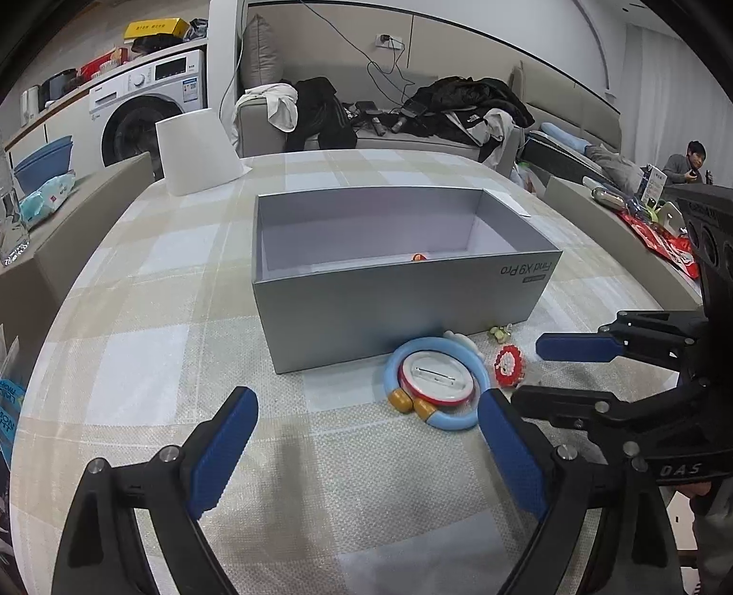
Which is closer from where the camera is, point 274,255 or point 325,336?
point 325,336

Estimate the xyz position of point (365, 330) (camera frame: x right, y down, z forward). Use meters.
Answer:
(-0.001, 0.017, 0.149)

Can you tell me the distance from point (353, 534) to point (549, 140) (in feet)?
7.476

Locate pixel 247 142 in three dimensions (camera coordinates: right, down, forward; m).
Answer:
(-0.461, -0.610, 0.968)

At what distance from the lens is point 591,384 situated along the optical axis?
157 mm

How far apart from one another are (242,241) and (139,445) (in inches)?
7.79

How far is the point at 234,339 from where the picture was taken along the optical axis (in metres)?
0.169

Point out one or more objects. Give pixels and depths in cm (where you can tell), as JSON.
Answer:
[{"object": "checked tablecloth", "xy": [142, 350], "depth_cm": 15.2}, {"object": "white cone-shaped shade", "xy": [196, 152], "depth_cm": 32.5}, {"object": "blue bangle", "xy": [483, 376]}]

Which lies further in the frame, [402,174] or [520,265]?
[402,174]

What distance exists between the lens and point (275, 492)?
105 millimetres

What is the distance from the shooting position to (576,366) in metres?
0.169

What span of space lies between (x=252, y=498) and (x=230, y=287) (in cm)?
15.0

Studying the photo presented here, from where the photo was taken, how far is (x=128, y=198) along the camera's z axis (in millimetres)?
384

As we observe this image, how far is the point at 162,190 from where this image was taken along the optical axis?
37.5 cm

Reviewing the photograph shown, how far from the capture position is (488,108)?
1.158 meters

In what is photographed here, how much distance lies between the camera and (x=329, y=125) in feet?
3.591

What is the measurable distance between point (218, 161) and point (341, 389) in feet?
1.256
